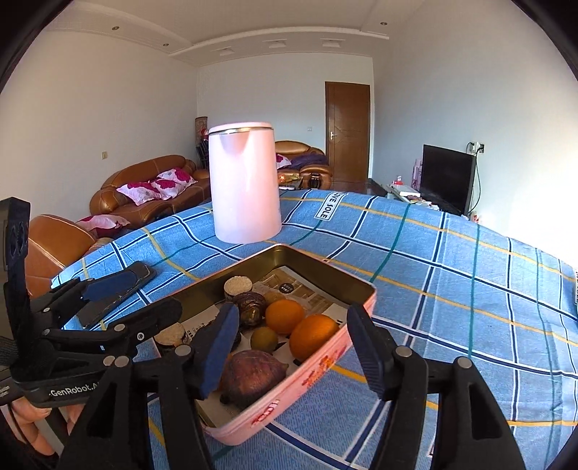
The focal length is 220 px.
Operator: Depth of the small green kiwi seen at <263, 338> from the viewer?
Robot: Approximately 19.3cm
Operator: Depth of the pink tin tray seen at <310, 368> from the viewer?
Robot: Approximately 14.7cm
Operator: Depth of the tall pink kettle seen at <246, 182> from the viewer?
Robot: Approximately 36.0cm
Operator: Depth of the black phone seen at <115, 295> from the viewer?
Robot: Approximately 24.9cm
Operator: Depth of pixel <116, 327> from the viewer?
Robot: Approximately 8.6cm
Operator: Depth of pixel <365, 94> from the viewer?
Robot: Approximately 336.6cm
